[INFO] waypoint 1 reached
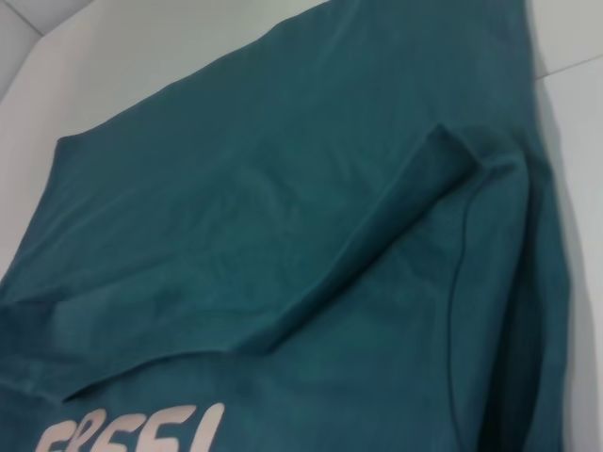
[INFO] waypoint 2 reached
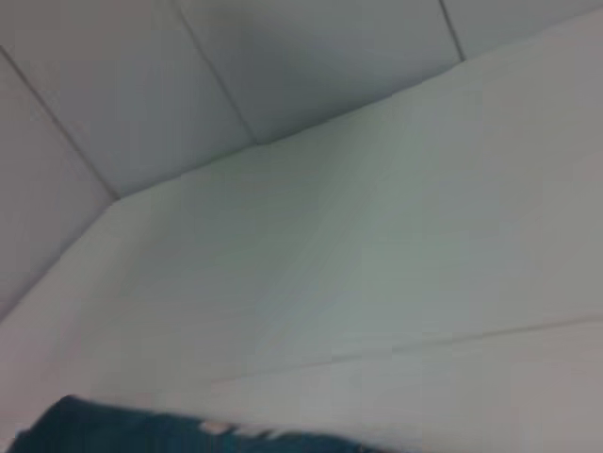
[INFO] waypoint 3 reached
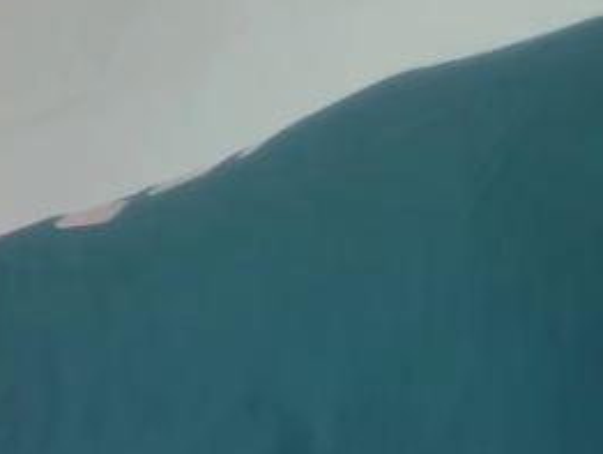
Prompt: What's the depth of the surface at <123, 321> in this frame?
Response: about 16.6 inches

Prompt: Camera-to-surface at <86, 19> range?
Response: about 22.1 inches

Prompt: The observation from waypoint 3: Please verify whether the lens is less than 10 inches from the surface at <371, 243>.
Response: no

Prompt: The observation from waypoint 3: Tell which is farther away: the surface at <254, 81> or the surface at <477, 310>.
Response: the surface at <254, 81>

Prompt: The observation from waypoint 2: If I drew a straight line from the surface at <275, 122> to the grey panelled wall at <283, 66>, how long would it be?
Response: about 4.3 inches

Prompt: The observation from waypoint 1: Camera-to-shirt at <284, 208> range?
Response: about 15.2 inches

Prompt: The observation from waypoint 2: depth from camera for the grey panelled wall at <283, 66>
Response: about 36.1 inches

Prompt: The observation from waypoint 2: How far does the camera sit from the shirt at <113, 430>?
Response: about 20.8 inches

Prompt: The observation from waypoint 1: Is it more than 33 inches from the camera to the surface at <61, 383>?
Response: no

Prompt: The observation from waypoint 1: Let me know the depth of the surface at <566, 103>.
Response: about 11.9 inches

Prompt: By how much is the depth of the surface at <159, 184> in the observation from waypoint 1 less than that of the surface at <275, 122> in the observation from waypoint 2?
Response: 19.0 inches

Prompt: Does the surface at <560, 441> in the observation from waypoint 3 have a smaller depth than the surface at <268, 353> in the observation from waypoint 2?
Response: yes

